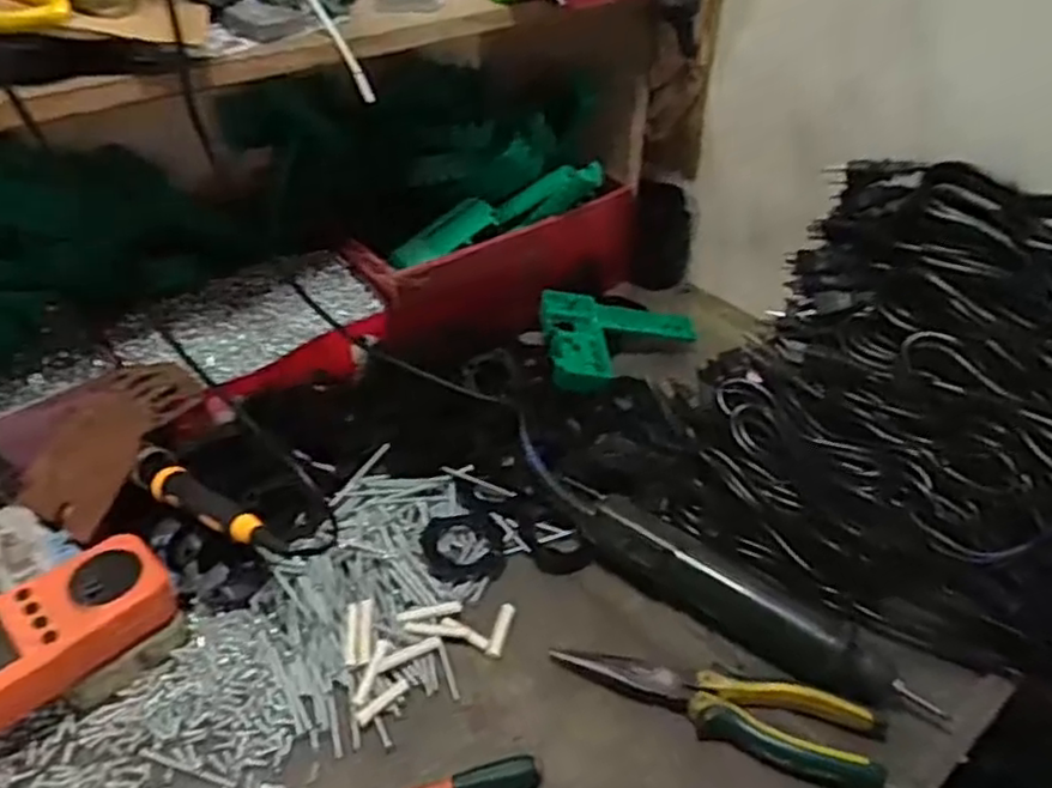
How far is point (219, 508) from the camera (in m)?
0.506
